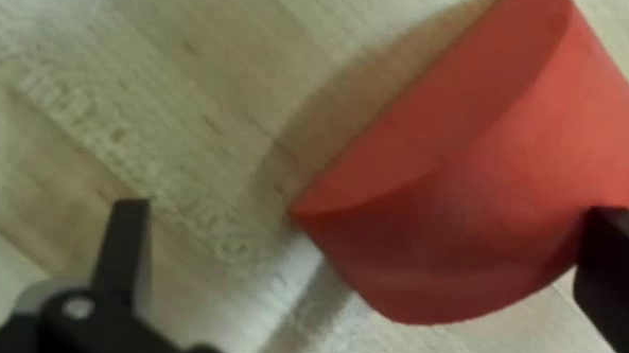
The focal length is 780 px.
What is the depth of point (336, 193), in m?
0.171
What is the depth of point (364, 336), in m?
0.197
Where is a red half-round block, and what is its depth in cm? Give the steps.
Position in the image: (487, 178)
Edges: (364, 297), (610, 58)
Span in pixels = √((610 - 364)² + (297 - 58)²) = 343 px
True span ≈ 7.2 cm
Depth = focal length · true span / span in pixels = 780 · 7.2 / 343 = 16.4 cm
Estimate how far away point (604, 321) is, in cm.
14.9
